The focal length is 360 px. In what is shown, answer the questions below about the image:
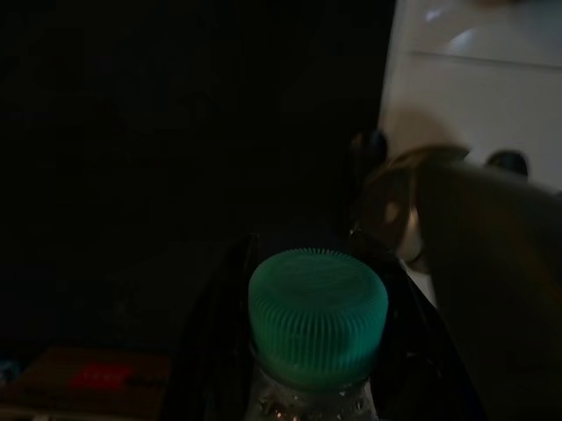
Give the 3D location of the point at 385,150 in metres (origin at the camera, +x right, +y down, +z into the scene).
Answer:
(0.172, -0.101, 0.614)

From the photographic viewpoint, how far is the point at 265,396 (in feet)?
0.234

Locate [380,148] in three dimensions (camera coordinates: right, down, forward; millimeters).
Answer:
(164, -104, 610)

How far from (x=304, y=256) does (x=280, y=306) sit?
0.016 metres

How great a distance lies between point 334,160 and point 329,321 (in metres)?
0.582

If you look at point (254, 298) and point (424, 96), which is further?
point (424, 96)

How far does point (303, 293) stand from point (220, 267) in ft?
0.076

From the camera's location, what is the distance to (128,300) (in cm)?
67.7

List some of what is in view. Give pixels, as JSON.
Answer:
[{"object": "clear plastic bottle", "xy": [316, 320]}]

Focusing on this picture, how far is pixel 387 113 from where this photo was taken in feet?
2.049

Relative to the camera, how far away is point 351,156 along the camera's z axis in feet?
2.013

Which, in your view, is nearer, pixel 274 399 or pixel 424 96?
pixel 274 399

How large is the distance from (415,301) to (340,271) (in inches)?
0.65

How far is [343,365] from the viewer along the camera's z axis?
0.216ft

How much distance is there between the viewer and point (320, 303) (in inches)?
2.64

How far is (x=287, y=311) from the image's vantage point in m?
0.066

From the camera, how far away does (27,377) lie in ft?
2.141
